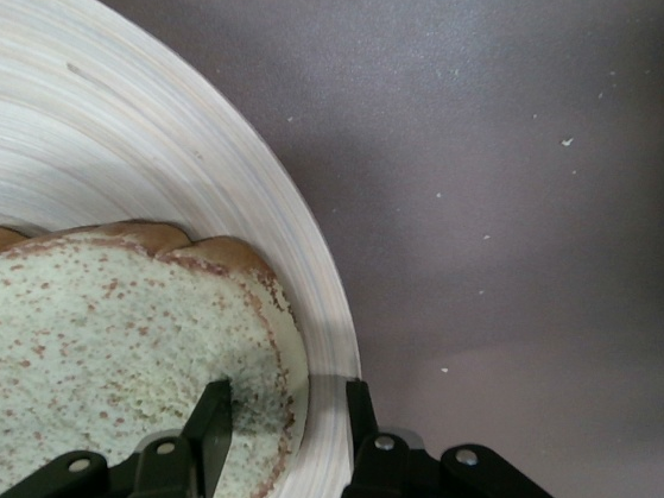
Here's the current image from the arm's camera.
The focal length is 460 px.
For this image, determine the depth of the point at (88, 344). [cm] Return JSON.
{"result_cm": 15.7}
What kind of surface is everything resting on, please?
A plain greyish surface
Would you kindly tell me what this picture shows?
The picture shows a black gripper reaching towards a slice of bread on a round, pale plate.
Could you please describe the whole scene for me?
A slice of bread, pale with brownish speckles and a brown crust, rests on a round, light-coloured plate with fine curved streaks. Two black gripper fingers reach in from the bottom edge, one over the bread and the other near the plate's rim. The plain greyish surface around the plate is dotted with a few small white crumbs or flecks.
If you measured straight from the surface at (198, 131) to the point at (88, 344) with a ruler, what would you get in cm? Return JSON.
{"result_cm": 8.4}
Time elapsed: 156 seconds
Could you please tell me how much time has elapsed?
156 seconds
